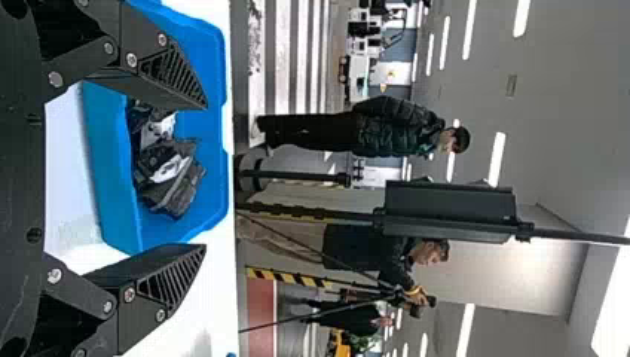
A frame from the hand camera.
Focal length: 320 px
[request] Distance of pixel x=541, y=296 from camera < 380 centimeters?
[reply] Yes.
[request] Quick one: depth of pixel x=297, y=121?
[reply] Around 296 centimeters.
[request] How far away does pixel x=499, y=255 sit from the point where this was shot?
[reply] Around 254 centimeters.
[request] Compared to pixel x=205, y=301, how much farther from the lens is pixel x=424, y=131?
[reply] Around 200 centimeters.
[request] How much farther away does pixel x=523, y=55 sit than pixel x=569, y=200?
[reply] Around 117 centimeters.
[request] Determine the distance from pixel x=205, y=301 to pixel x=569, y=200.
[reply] Around 313 centimeters.
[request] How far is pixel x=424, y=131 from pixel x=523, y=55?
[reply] Around 229 centimeters.
